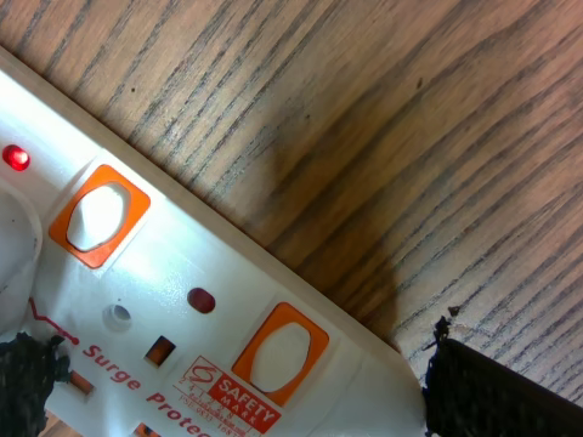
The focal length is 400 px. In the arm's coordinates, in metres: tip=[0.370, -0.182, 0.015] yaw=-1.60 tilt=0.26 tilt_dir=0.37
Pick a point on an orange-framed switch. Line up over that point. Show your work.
Orange-framed switch: at (287, 321)
Where the gripper would land: (241, 361)
Offset right in the image ≈ 0.011 m
Offset up in the image ≈ 0.009 m
Image right, in the arm's axes = (cos(yaw), sin(yaw)) = (cos(-1.60), sin(-1.60)) = (-0.029, -1.000)
Image up, in the arm's axes = (-sin(yaw), cos(yaw)) = (1.000, -0.029)
Move = offset right × image right + offset up × image up = 0.011 × (-0.029, -1.000) + 0.009 × (1.000, -0.029) = (0.009, -0.011) m
New position = tip + move = (0.370, -0.182) + (0.009, -0.011) = (0.379, -0.193) m
Length of the move = √(0.009² + (-0.011)²) = 0.014 m
Lined up to begin with (within 0.02 m)? 0.014 < 0.02, so yes
